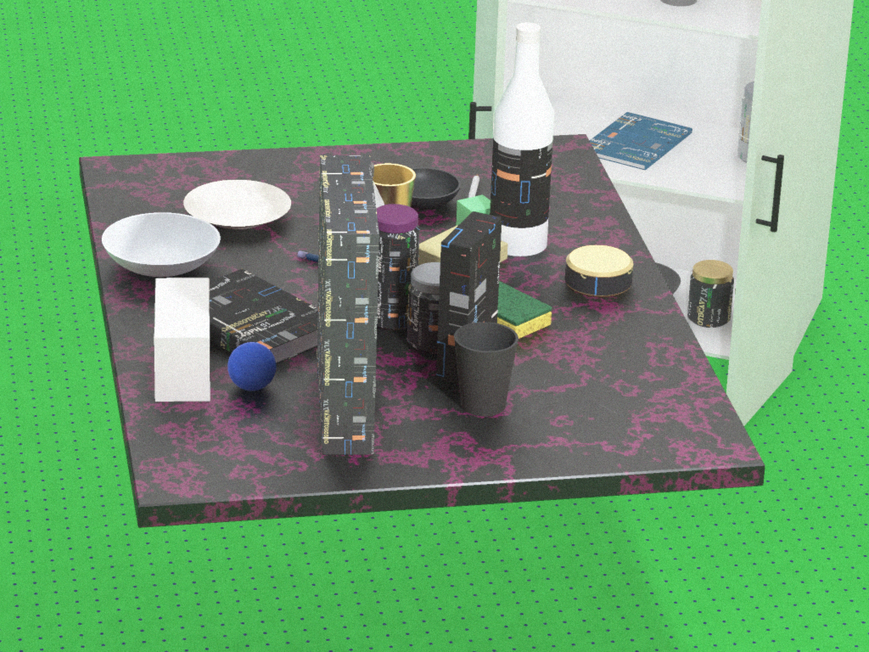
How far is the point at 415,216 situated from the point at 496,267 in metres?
0.13

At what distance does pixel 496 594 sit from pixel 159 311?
1.11 m

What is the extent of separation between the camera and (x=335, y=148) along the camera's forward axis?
4.00m

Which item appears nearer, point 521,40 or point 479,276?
point 479,276

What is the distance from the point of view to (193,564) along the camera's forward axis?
4.37 metres

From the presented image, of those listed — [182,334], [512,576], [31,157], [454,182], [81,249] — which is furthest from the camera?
[31,157]

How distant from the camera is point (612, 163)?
496.8 centimetres

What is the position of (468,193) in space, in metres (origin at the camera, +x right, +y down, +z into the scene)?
(0.046, -0.177, 3.888)

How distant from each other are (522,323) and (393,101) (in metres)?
2.46

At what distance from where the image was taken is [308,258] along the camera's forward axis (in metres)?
3.69

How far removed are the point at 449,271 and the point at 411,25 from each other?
3.00 m

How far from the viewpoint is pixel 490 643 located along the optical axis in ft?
13.81

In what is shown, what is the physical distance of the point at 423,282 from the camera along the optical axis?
344.6 cm

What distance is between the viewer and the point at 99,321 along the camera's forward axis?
5.05 meters

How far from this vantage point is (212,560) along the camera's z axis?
438.1 centimetres

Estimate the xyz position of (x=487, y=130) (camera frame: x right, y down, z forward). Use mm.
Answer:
(86, -319, 4721)

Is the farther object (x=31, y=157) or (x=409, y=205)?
(x=31, y=157)
